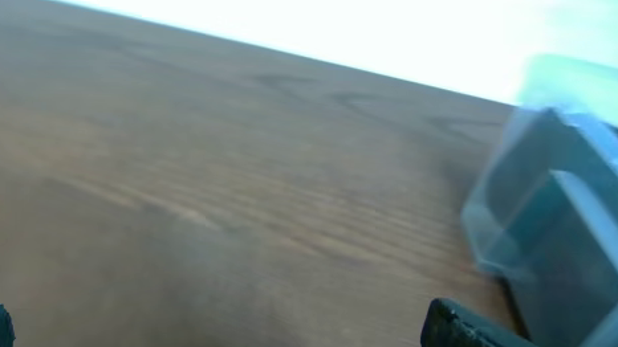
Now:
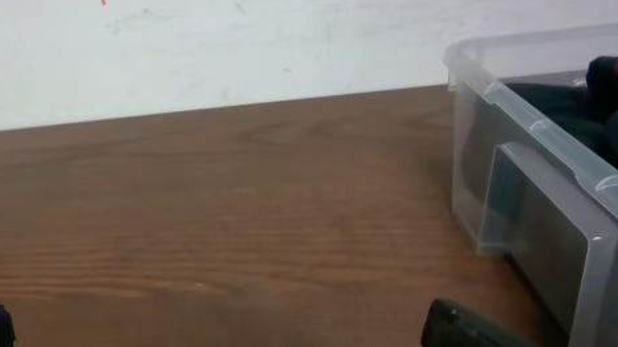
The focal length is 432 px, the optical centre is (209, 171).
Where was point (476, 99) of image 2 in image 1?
[541, 118]
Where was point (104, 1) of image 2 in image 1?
out of view
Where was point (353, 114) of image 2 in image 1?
[382, 95]
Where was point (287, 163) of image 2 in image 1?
[306, 121]
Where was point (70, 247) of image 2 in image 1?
[65, 133]
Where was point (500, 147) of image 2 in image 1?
[554, 173]
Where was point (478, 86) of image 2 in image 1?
[562, 104]
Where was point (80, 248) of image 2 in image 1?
[75, 137]
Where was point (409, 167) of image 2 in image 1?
[425, 165]
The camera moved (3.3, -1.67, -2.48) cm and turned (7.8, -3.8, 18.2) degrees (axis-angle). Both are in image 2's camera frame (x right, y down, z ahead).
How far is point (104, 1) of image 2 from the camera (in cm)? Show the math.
Same point in image 1: out of view, so can't triangulate
Estimated depth ≈ 55.9 cm
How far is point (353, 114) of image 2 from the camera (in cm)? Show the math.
Same point in image 1: (382, 95)
Lens distortion: small
Without the rotation = (382, 95) rotated by (-7.8, 3.8, -18.2) degrees = (388, 98)
Shift in x = 388 - 353 = 35 px
Pixels from centre = 388 - 209 = 179 px
Depth = (focal length × move right - pixels from centre × move ahead) / shift = (432 × 3.3 - 179 × (-2.48)) / 35 = (1425.6 - (-443.92)) / 35 = 1869.52 / 35 = 53.4 cm
